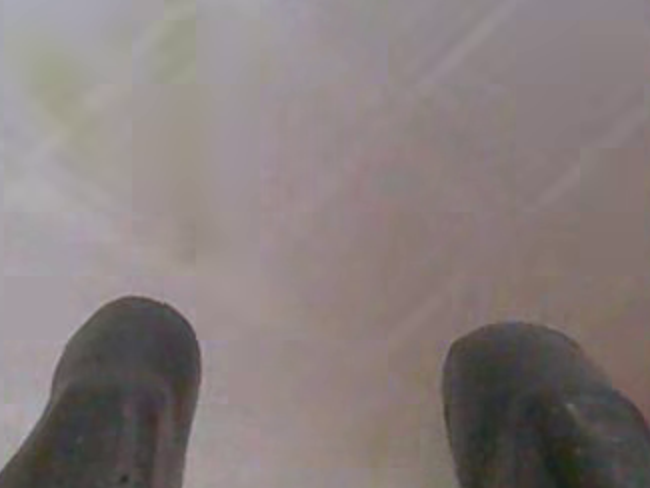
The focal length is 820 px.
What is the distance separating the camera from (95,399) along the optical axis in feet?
0.229

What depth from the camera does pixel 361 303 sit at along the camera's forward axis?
413mm

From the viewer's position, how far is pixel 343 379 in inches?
17.29

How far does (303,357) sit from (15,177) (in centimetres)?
17.5

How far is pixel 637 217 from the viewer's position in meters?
0.444

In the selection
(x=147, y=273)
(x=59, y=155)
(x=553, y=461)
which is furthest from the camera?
(x=147, y=273)

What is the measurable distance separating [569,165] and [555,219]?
3.1cm

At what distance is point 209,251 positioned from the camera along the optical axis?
1.194 ft

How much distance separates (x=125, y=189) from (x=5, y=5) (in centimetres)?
8.5

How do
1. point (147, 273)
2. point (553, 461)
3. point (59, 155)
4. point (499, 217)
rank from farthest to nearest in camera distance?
1. point (499, 217)
2. point (147, 273)
3. point (59, 155)
4. point (553, 461)

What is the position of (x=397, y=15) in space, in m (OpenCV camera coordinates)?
(0.028, -0.090, 0.332)

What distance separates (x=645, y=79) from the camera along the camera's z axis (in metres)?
0.393

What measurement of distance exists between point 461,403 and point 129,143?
25.3 centimetres

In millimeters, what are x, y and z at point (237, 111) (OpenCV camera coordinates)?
(-36, -53, 331)

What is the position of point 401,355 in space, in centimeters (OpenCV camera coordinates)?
(4.0, 6.1, 44.4)

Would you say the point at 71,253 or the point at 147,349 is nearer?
the point at 147,349

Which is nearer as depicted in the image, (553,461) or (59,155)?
(553,461)

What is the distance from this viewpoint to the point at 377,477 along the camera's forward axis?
499mm

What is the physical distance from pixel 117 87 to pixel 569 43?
19.5 cm

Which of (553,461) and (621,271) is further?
(621,271)

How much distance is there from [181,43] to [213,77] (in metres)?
0.019

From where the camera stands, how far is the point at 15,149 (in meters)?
0.308

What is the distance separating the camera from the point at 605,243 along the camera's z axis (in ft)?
1.466
